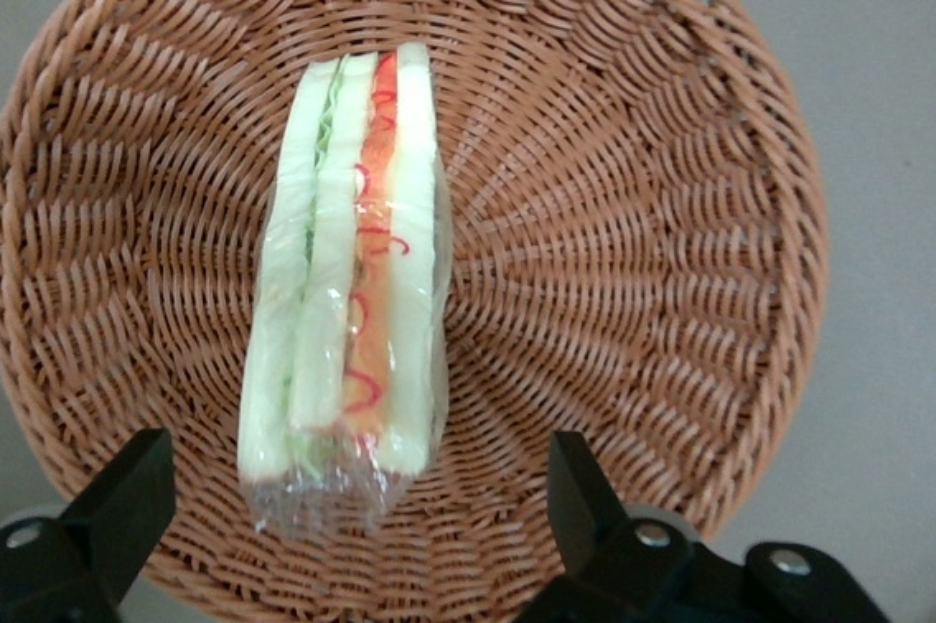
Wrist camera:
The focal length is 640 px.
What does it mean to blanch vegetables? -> Boil briefly, then cool in ice water
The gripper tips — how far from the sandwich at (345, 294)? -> Estimated at 3.8 cm.
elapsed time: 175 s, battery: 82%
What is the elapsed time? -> 175 s
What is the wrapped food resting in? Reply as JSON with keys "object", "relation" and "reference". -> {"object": "sandwich", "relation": "in", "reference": "wicker basket"}
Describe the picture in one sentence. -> A sandwich in clear plastic wrap lies in a round woven basket on a grey surface, with two black gripper jaws at the bottom edge.
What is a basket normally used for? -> Holding or carrying things
